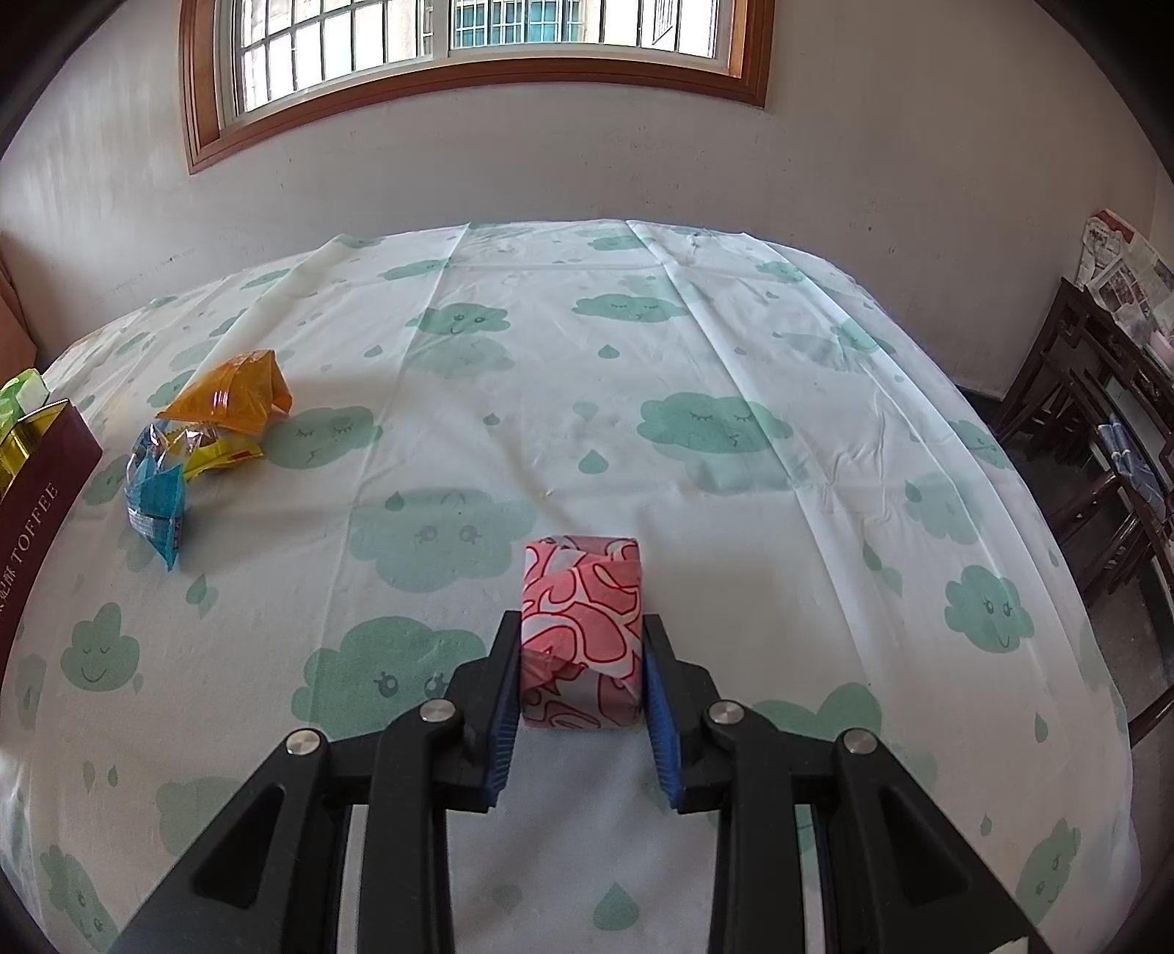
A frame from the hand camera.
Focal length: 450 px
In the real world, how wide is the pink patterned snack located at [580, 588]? 2.9 cm
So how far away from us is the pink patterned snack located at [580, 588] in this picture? 11.0 cm
